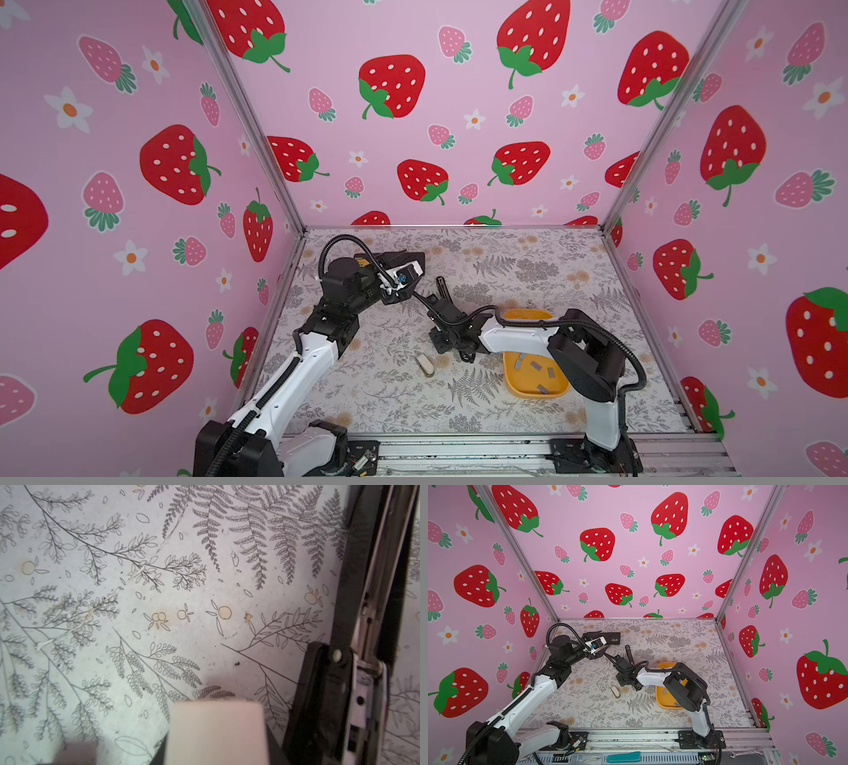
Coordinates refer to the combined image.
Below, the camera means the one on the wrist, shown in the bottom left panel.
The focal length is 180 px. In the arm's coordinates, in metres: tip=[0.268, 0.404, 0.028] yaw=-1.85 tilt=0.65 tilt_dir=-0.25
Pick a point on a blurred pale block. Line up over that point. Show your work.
Blurred pale block: at (216, 736)
Spot straight below the gripper: (217, 710)
Offset right in the picture: about 0.000 m
Offset up in the picture: about 0.002 m
Picture right, in the arm's axes = (cos(yaw), sin(yaw)) = (cos(-1.85), sin(-1.85)) = (-0.276, -0.961)
Picture up, in the arm's axes = (-sin(yaw), cos(yaw)) = (0.961, -0.276)
Move = offset right * picture right + offset up * picture up = 0.000 * (-0.276, -0.961) + 0.002 * (0.961, -0.276) = (0.002, -0.001) m
Goal = tip + move = (0.268, 0.404) + (0.002, -0.001) = (0.270, 0.403) m
Length of the move = sqrt(0.002^2 + (-0.001)^2) = 0.002 m
Lined up to begin with (within 0.02 m)? 0.002 < 0.02, so yes
